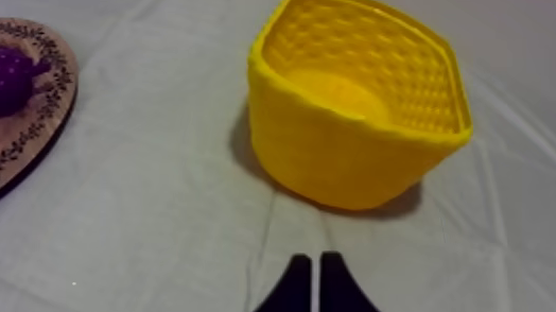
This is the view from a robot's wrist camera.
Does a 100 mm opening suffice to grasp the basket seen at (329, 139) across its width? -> Nope
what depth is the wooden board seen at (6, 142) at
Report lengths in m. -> 0.262 m
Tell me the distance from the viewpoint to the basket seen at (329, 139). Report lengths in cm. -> 27.7 cm
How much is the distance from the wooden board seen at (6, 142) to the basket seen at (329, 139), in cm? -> 26.7 cm
